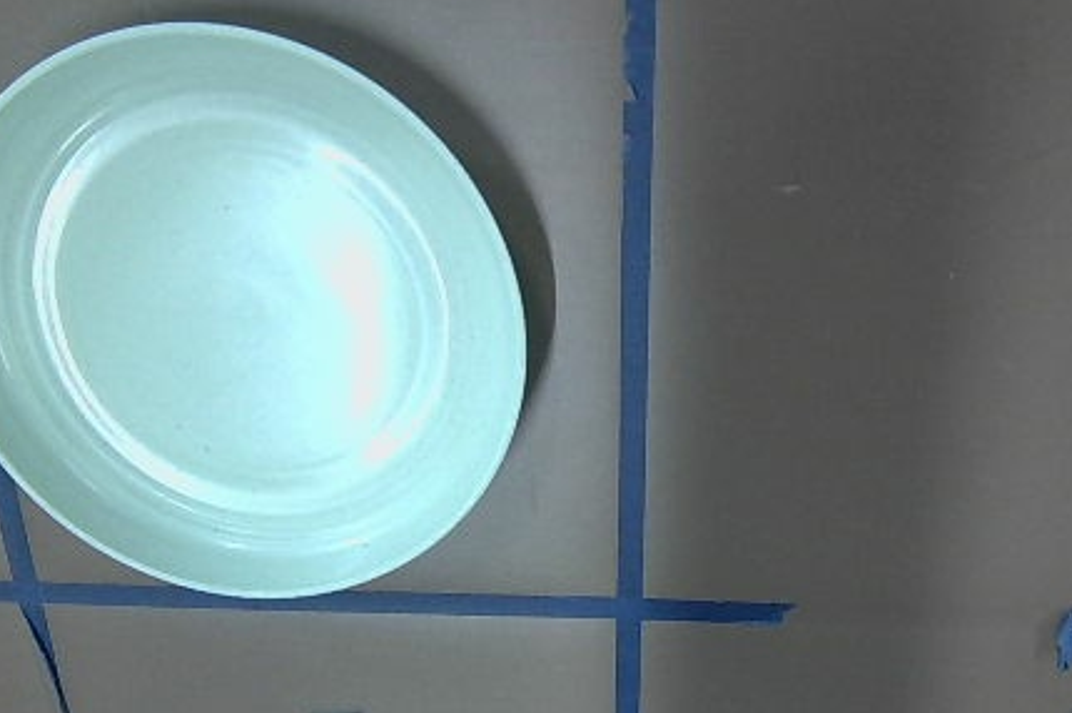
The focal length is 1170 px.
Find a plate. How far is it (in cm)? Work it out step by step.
Pixel: (225, 297)
Edges: (7, 89), (448, 530)
Size in the image = sqrt((448 - 7)**2 + (530 - 89)**2) = 624 px
Physical size ~ 19.5 cm
Depth = focal length * physical size / size in the image = 1170 * 19.5 / 624 = 36.6 cm
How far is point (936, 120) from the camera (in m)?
0.372
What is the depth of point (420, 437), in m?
0.412
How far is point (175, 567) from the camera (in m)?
0.422
